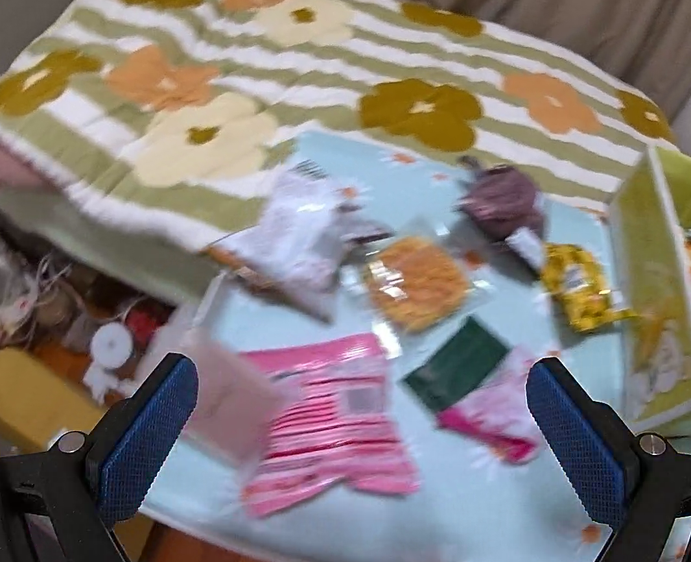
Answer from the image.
**Which is closer to the camera if you compare the spot at 424,152 and the spot at 613,369?**
spot at 613,369

**Give me the depth of the spot at 353,369. Report lengths in mm. Number only.**
290

**How far away does the spot at 285,130 sit from the point where this was shot, in mm? Number only.**
703

**Which is the far one, the spot at 378,26 or the spot at 121,47?**
spot at 378,26

**please estimate depth for the spot at 137,16
Report lengths in mm. Number only.**
774

